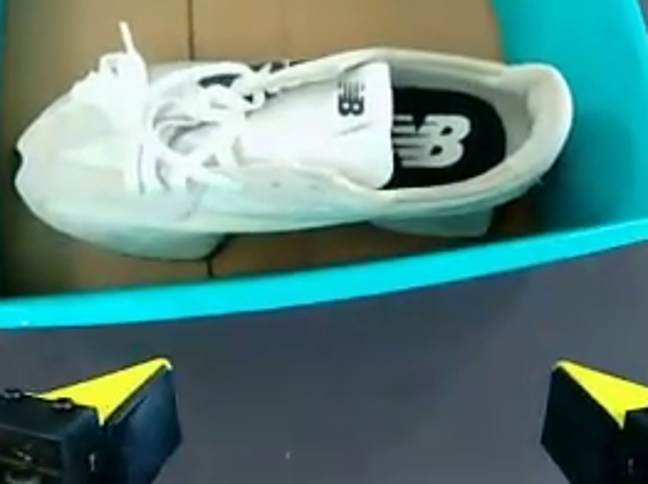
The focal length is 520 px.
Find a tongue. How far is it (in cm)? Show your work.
Location: (325, 124)
Endpoints: (248, 124), (392, 124)
Size in pixels = 392 − 248 = 144 px
Real size ≈ 6.2 cm
Distance from the camera = focal length × real size / size in pixels = 520 × 6.2 / 144 = 22.4 cm
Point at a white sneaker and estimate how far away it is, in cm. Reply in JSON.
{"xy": [157, 161], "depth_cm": 21.8}
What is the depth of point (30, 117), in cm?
29.1
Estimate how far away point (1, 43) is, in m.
0.29
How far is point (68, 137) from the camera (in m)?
0.23
